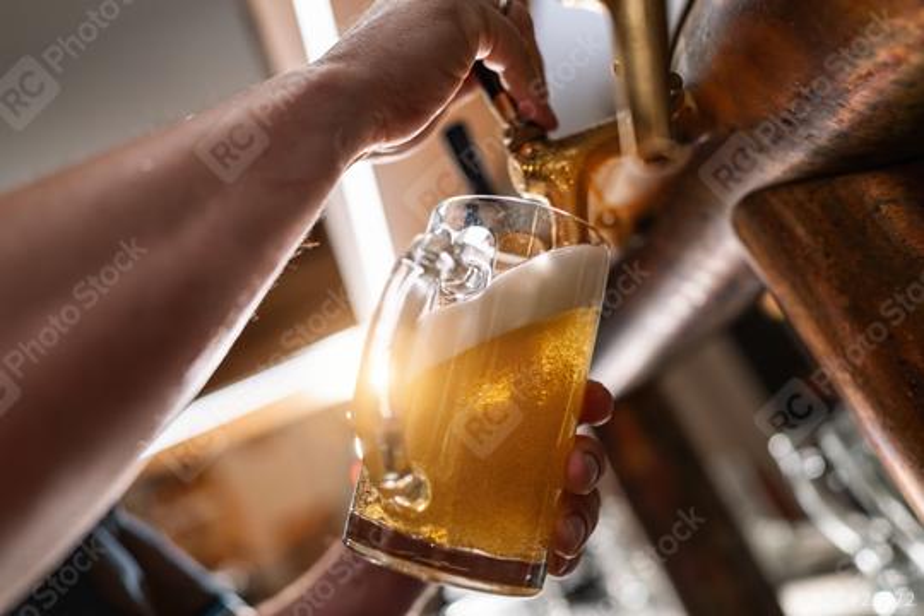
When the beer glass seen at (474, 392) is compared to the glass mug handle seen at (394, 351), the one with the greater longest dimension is the beer glass.
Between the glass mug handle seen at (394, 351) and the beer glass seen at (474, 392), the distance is 7.3 cm.
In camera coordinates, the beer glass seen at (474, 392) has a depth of 49.4 cm.
